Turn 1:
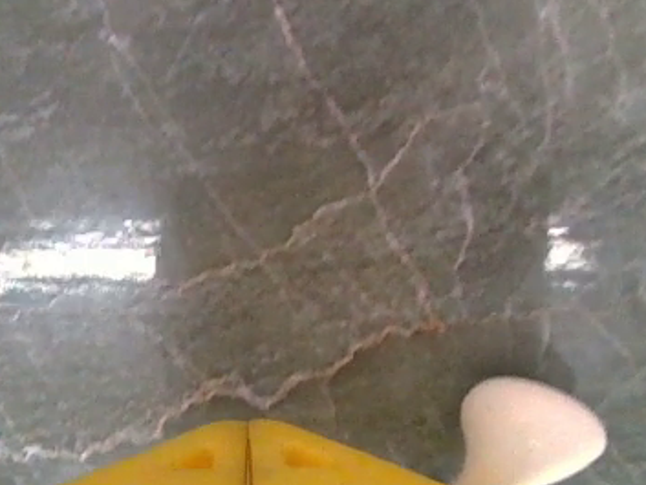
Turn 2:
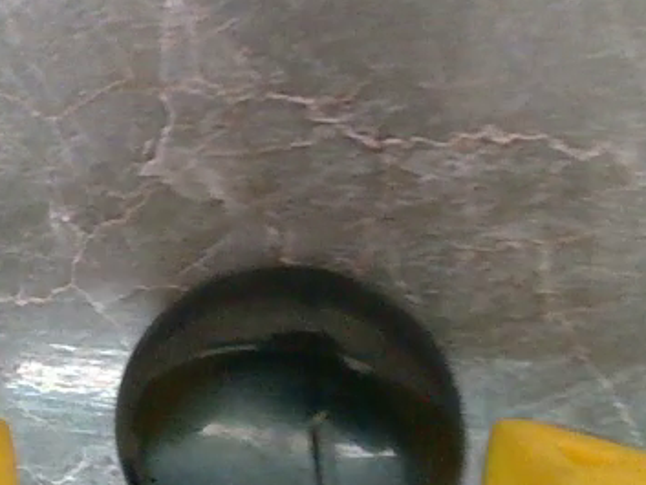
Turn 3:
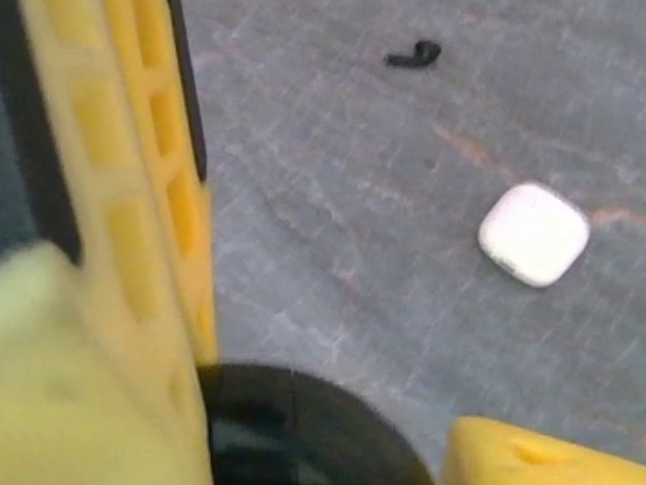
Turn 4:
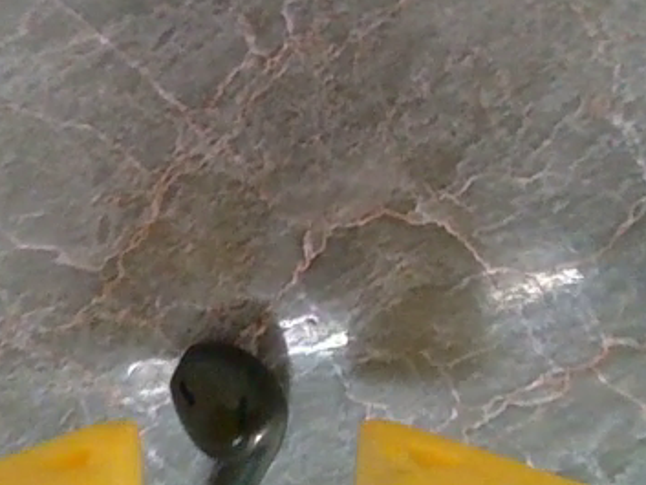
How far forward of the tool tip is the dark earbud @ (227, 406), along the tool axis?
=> 8 millimetres
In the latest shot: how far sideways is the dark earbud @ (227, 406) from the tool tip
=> left: 3 millimetres
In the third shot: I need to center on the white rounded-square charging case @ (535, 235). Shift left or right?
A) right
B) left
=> A
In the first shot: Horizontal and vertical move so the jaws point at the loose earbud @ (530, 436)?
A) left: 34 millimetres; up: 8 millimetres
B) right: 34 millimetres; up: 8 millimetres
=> B
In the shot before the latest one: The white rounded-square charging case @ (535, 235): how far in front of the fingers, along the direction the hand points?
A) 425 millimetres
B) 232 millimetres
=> B
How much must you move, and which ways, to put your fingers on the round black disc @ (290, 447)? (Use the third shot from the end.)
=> right: 5 millimetres; up: 2 millimetres; back: 1 millimetre
